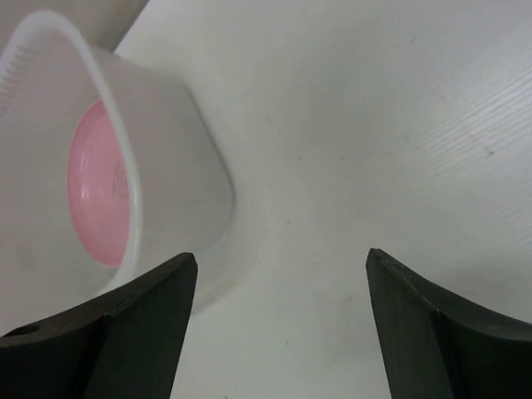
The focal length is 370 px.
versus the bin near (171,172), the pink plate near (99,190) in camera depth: farther
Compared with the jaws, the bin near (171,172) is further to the left in the image.
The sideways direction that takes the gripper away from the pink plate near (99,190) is right.
